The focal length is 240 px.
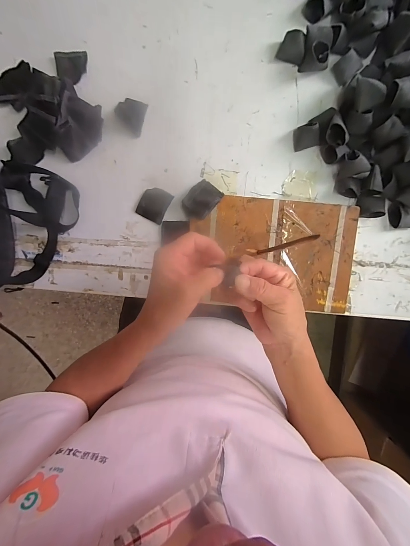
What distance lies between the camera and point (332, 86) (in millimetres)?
394

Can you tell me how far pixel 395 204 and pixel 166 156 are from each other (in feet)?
1.265

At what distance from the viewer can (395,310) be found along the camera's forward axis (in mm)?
418

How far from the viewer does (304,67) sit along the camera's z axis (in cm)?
39.1

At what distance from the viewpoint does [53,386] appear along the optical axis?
294 millimetres

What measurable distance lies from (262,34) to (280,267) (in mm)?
399

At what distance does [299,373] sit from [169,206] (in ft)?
1.036

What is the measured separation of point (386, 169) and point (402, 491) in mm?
418

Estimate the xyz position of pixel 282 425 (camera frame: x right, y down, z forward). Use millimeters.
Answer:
(84, 165, 262)

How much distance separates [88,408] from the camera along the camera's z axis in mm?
287

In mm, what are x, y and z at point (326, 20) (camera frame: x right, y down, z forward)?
(195, -405, 389)

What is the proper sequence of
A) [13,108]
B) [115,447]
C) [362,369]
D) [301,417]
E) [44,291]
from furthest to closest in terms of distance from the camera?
[44,291], [362,369], [13,108], [301,417], [115,447]

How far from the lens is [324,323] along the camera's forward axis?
48.66 inches

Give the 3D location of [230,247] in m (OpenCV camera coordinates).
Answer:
(0.043, -0.043, 0.407)

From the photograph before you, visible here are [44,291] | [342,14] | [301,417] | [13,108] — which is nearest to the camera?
[301,417]

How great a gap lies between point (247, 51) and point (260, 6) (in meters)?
0.069

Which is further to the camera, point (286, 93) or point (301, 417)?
point (286, 93)

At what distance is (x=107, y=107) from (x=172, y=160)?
0.448 feet

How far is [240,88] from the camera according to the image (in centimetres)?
40.3

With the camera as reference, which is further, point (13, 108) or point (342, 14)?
point (13, 108)

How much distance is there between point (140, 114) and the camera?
1.336 feet

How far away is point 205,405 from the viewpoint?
0.257 metres

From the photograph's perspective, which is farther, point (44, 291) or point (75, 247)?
point (44, 291)
